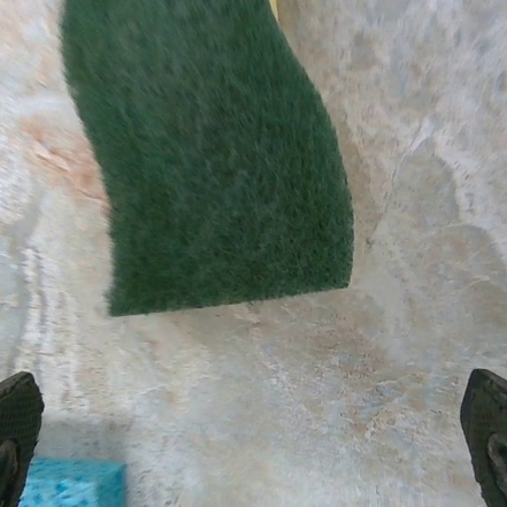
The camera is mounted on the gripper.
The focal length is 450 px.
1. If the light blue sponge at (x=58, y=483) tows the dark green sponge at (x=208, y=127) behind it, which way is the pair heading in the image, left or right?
left
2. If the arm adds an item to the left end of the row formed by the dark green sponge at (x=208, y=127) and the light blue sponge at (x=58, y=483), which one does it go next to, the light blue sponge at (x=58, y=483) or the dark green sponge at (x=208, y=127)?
the light blue sponge
